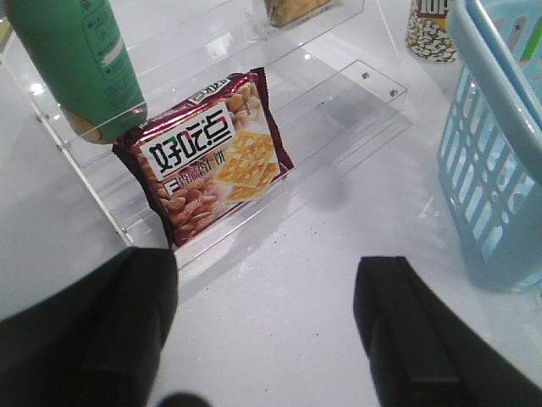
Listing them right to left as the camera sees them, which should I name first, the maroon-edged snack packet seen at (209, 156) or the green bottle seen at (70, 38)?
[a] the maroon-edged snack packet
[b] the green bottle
[a]
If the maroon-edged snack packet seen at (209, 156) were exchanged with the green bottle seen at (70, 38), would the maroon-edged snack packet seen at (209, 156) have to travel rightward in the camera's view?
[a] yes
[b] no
[b]
